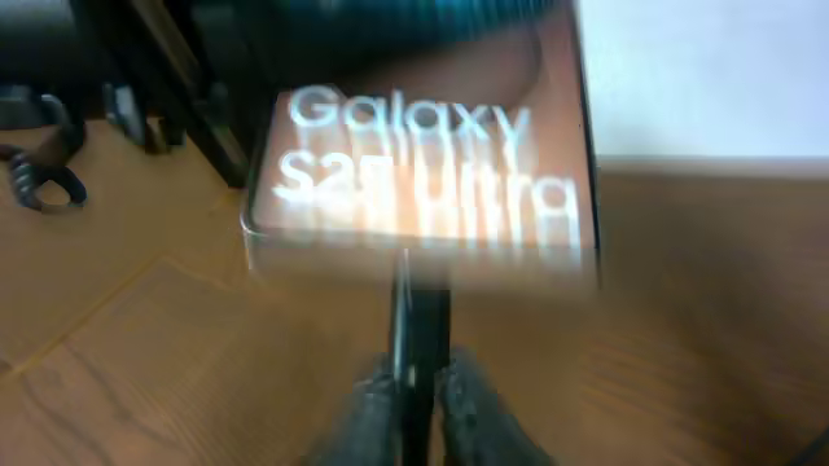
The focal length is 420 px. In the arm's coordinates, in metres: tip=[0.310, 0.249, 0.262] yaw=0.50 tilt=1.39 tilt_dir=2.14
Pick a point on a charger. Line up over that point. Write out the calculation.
Charger: pixel (422, 313)
Going straight down, the gripper lands at: (409, 385)
Error right in the image ~ 0.009 m
Error up in the image ~ 0.006 m
Image right, in the arm's axes = (cos(yaw), sin(yaw)) = (cos(0.50), sin(0.50)) = (0.878, 0.479)
Image up, in the arm's axes = (-sin(yaw), cos(yaw)) = (-0.479, 0.878)
Move = error right * image right + error up * image up = 0.009 * (0.878, 0.479) + 0.006 * (-0.479, 0.878) = (0.005, 0.010) m
New position = tip + move = (0.310, 0.249) + (0.005, 0.010) = (0.315, 0.259) m
Length of the move = sqrt(0.005**2 + 0.010**2) = 0.011 m
Lined up to begin with (within 0.02 m)? 0.011 < 0.02, so yes
